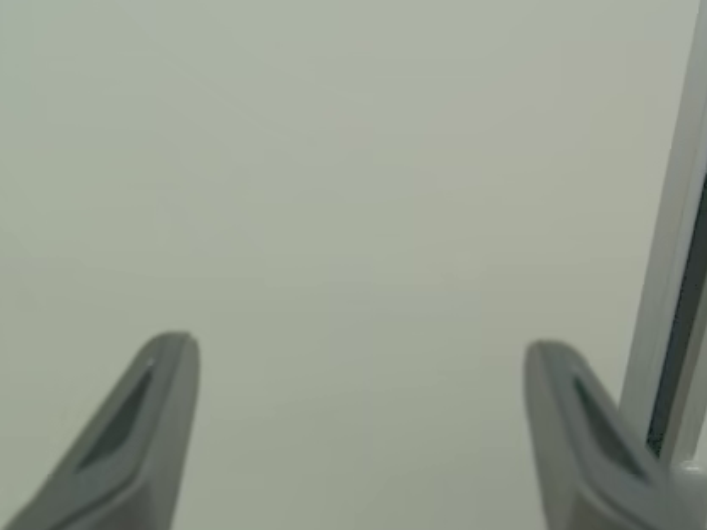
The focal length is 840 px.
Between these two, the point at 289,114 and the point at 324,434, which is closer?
the point at 289,114

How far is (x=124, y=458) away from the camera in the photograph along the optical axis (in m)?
0.09

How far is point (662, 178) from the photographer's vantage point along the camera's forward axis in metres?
0.62

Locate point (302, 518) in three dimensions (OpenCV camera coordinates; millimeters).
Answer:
(-47, 230, 735)

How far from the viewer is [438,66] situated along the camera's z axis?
607 millimetres

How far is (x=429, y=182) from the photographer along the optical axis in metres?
0.63

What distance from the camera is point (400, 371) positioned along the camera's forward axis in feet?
2.24

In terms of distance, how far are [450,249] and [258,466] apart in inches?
10.14

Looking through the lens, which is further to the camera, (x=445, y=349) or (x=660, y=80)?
(x=445, y=349)

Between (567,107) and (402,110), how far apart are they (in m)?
0.12

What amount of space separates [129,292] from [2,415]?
17.2 cm

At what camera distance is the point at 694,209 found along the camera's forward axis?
2.069 feet

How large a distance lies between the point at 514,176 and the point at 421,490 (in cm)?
28.7

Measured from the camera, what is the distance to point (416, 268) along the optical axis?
655 mm

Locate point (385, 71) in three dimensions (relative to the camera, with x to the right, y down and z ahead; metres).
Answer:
(0.022, -0.140, 0.610)

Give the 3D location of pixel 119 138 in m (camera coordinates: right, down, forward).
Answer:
(-0.178, -0.096, 0.636)

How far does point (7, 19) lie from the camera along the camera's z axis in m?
0.61

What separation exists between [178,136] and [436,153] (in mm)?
194

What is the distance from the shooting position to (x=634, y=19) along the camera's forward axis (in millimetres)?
589

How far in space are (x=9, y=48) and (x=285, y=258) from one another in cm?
25.5

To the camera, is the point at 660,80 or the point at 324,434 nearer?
the point at 660,80
